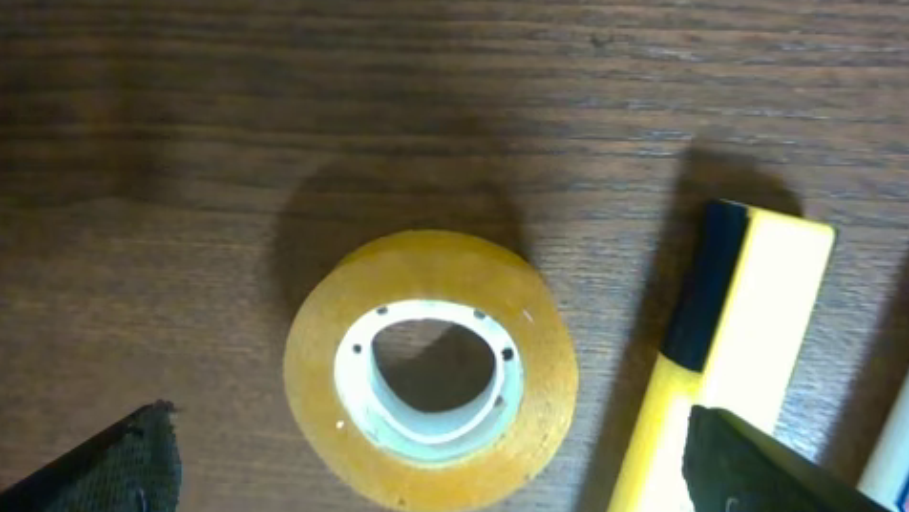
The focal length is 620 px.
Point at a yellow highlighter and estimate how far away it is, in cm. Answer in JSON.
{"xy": [730, 348], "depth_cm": 11.7}
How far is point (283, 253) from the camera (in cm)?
13.5
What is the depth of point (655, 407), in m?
0.126
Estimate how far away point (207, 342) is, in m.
0.140
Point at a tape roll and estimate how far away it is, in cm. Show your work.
Pixel: (432, 463)
Edge pixels: (306, 435), (557, 310)
Size in the image = sqrt((557 - 306)^2 + (435 - 310)^2) = 280 px
Physical size ≈ 5.5 cm
Depth = focal length * physical size / size in the image = 620 * 5.5 / 280 = 12.2 cm
